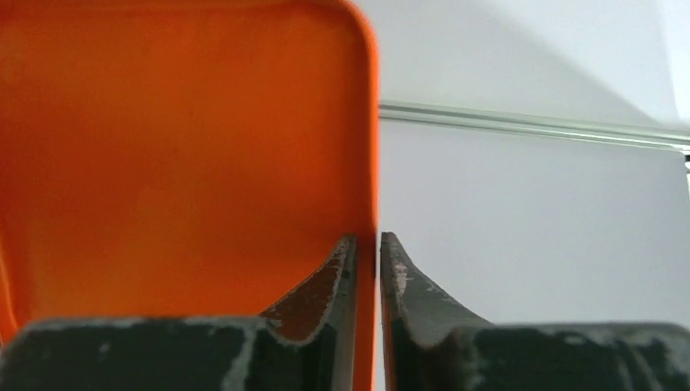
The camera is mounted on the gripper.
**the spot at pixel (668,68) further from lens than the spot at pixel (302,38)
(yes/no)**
yes

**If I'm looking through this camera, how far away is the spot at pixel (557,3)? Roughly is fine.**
~52 centimetres

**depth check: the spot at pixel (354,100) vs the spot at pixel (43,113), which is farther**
the spot at pixel (43,113)

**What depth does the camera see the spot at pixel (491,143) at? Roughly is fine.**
~78 centimetres

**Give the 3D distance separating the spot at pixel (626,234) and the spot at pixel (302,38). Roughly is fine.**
~77 centimetres

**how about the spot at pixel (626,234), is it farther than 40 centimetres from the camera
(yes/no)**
yes

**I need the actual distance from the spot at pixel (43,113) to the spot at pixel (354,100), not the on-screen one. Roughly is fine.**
~12 centimetres

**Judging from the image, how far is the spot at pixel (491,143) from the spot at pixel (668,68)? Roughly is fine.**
~29 centimetres

